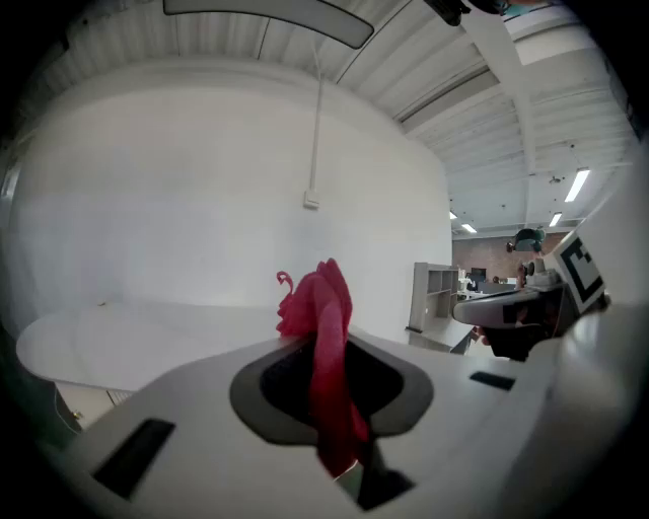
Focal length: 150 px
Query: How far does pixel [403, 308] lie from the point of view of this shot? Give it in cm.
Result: 115.0
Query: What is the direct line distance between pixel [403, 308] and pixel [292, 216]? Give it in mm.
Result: 1096
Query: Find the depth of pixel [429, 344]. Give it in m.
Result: 0.986
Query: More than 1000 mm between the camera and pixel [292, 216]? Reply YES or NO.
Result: NO
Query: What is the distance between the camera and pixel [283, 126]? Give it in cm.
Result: 73.9
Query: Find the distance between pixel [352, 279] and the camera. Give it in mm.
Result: 932
